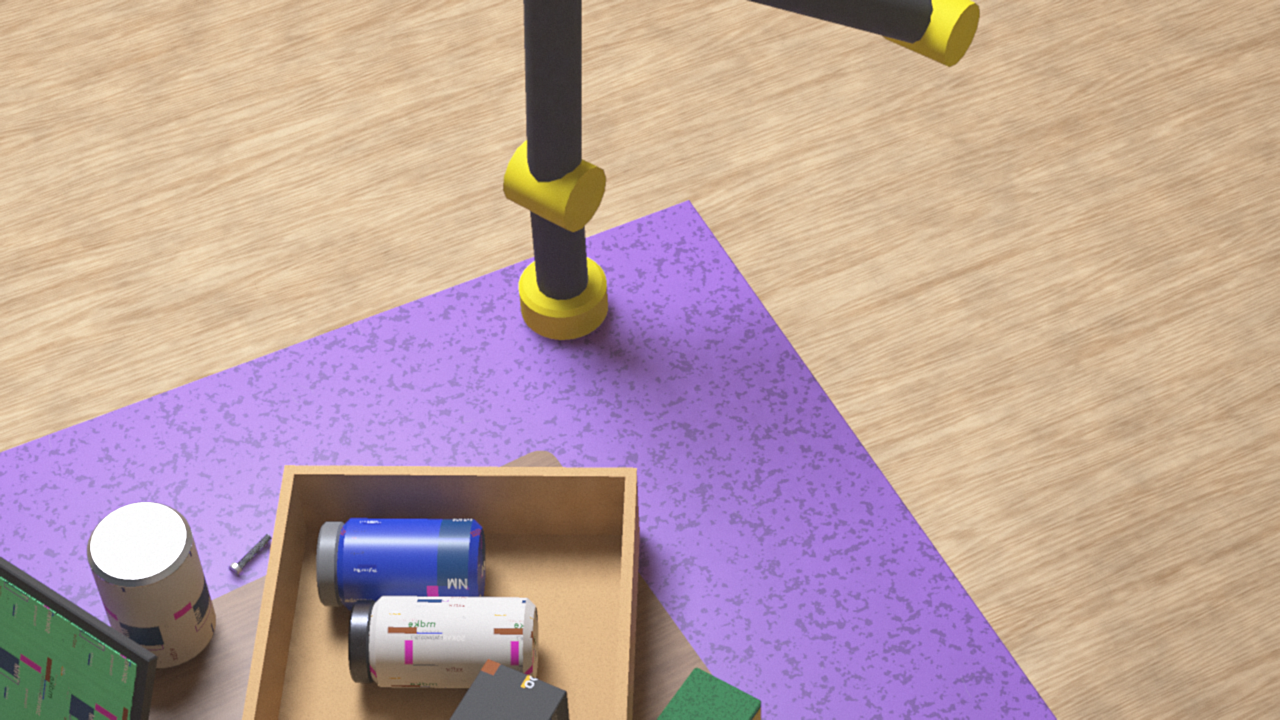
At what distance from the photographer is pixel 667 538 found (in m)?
1.770

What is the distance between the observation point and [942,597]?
1.728m

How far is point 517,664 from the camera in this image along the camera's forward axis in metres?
1.640

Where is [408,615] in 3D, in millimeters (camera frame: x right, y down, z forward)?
(-163, 179, 1649)

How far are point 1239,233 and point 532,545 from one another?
1410 millimetres

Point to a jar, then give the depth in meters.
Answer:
[399, 559], 1.683 meters

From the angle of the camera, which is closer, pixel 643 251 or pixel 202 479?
pixel 202 479

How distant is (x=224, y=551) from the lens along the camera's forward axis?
5.822 ft

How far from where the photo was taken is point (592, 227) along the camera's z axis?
9.569 feet

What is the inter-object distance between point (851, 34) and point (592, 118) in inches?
14.83

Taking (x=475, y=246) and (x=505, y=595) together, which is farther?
(x=475, y=246)

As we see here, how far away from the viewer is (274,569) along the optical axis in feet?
5.475

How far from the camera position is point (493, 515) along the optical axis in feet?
5.760

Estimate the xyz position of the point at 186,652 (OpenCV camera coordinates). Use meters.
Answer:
(-0.328, 0.211, 1.697)

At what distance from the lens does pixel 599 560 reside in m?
1.755

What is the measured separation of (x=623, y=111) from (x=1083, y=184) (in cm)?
59.7

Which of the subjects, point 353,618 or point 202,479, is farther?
point 202,479

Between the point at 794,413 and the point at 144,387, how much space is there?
1.159m

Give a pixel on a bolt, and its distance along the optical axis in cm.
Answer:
(248, 556), 176.1 cm
